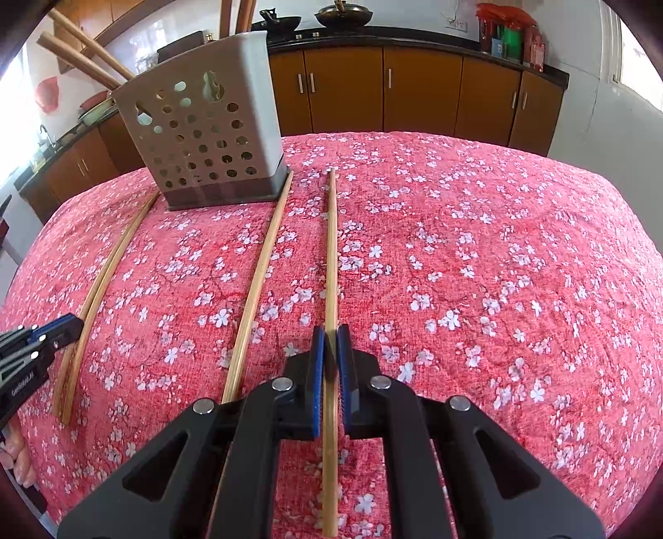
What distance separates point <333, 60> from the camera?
930 millimeters.
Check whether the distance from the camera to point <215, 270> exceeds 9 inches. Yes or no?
No.
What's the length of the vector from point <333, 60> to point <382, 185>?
1172 millimeters.
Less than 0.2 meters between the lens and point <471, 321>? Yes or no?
Yes.
